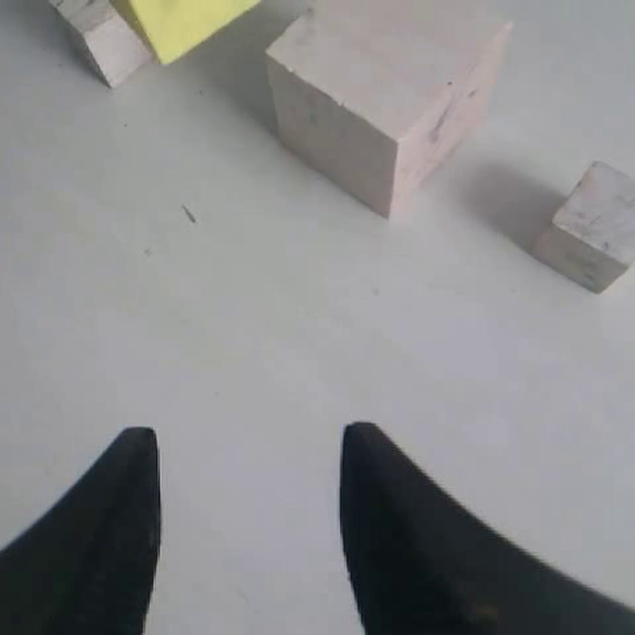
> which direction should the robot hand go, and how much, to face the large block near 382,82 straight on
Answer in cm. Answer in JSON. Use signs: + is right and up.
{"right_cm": 6.5, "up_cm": 5.9}
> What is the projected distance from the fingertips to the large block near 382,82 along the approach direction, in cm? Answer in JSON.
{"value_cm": 20.7}
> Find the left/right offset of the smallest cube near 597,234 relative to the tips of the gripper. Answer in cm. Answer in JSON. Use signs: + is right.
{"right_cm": 16.0}
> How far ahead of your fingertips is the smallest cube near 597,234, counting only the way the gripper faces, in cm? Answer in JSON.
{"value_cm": 18.3}
